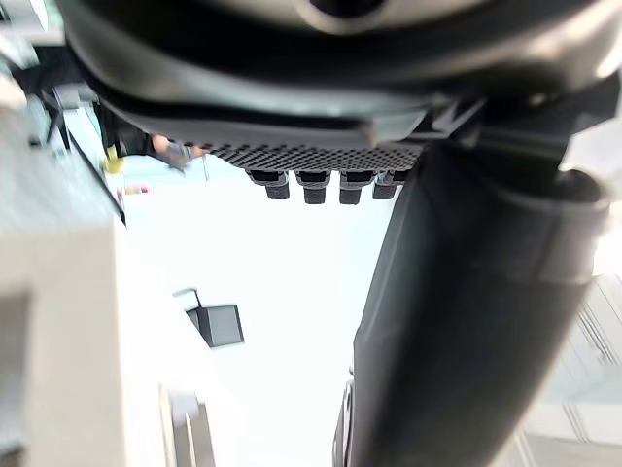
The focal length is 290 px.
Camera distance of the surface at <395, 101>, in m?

0.046

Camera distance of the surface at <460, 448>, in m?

0.060

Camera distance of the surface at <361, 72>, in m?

0.042

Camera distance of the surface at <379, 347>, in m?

0.062

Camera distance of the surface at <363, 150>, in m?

0.063

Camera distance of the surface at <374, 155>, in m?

0.067

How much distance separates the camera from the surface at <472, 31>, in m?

0.037

